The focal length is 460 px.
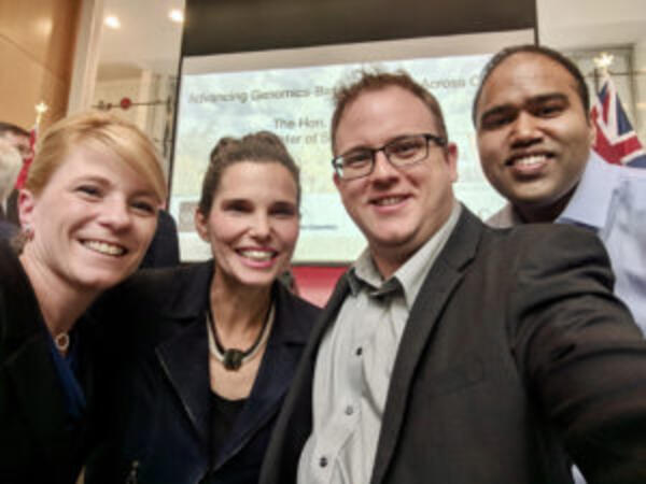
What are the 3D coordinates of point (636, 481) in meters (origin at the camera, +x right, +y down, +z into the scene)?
(0.37, 0.29, 0.55)

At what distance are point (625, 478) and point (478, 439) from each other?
0.71 feet

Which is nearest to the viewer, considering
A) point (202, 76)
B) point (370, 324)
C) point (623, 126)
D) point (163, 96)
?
point (370, 324)

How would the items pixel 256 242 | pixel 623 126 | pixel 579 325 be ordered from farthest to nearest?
pixel 623 126 > pixel 256 242 > pixel 579 325

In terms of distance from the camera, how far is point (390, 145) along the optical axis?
1.18m

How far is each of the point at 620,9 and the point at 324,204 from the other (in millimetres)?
3350

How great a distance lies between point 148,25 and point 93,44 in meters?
0.70

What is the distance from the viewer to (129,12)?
4.53m

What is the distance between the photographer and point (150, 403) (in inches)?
51.9

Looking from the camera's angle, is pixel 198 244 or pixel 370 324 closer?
pixel 370 324

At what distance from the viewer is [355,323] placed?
3.79 ft

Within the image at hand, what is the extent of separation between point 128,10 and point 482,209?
387 cm

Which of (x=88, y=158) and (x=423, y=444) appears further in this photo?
(x=88, y=158)

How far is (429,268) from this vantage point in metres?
1.08

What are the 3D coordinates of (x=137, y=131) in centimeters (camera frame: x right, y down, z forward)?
(-51, -31, 128)

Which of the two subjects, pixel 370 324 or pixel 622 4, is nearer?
pixel 370 324

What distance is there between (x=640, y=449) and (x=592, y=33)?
5.04 m

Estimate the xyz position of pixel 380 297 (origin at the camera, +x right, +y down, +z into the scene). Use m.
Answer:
(0.14, 0.14, 1.15)

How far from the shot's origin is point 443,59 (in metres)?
3.20

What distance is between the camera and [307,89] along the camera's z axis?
341 cm

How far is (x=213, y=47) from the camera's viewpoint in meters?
3.64

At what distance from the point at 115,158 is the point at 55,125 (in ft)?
0.74

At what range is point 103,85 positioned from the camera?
5.78m
